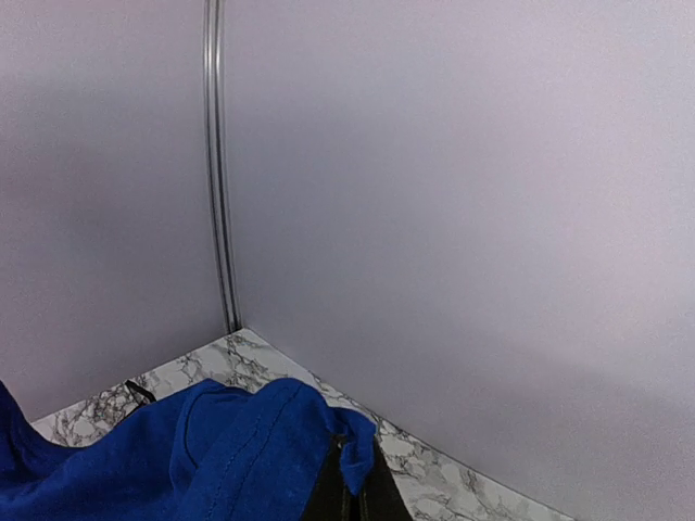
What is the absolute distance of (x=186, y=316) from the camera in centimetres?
77.6

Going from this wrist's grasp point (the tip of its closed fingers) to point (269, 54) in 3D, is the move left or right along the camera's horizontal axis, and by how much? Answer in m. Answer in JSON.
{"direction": "left", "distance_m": 0.132}

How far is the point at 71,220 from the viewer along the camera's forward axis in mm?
527

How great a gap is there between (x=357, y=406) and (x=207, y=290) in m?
0.426

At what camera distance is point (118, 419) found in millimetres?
546

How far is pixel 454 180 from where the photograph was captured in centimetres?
40.1

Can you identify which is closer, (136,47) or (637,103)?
(637,103)

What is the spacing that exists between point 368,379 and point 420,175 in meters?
0.353

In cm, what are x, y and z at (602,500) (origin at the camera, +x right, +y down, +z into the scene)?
(34.6, 33.1, 34.8)

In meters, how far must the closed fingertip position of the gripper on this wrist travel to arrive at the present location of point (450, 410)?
0.462

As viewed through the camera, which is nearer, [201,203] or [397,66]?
[397,66]

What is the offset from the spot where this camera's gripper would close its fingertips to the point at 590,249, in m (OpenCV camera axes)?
(0.238, -0.063, 0.221)

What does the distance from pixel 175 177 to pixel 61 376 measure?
0.471 metres

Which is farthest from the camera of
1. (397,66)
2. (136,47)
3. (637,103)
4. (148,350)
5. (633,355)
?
(148,350)

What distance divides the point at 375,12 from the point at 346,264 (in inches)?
14.14

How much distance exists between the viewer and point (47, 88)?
0.423 meters

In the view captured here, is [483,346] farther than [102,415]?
No

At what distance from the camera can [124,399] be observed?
1.946 ft

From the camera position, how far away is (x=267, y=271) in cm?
71.5

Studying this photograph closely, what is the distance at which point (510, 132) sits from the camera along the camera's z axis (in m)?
0.339

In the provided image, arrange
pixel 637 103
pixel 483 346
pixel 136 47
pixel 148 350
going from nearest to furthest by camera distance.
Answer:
pixel 637 103
pixel 483 346
pixel 136 47
pixel 148 350

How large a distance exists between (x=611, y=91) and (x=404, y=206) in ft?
0.915

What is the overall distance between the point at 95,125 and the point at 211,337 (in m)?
0.550

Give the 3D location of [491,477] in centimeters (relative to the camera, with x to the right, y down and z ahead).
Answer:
(21.9, 33.5, 47.4)

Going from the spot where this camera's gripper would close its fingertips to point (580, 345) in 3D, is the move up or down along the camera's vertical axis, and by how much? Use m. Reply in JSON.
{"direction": "down", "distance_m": 0.042}

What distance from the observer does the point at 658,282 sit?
270 millimetres

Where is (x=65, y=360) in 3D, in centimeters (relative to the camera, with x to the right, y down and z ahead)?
(-56.1, 20.2, 56.7)
